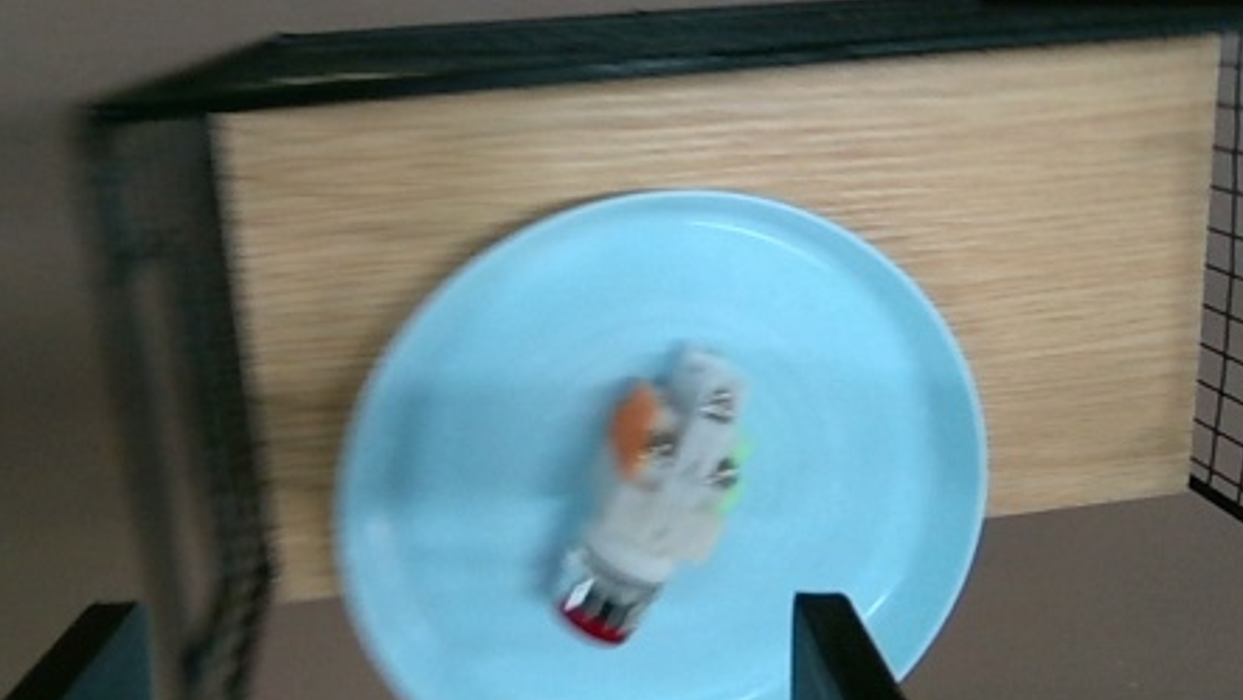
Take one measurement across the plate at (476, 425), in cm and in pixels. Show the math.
Physical span ~ 18.7 cm
Opposite edges: (392, 688), (921, 292)
Span in the image = sqrt((921 - 392)**2 + (688 - 292)**2) = 661 px
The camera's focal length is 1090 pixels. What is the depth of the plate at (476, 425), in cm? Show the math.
Depth = focal length * physical span / span in the image = 1090 * 18.7 / 661 = 30.8 cm
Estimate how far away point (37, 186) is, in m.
0.44
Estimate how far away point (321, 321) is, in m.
0.30
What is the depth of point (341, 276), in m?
0.30
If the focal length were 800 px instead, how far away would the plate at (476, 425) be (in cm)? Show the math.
Depth = focal length * physical span / span in the image = 800 * 18.7 / 661 = 22.6 cm
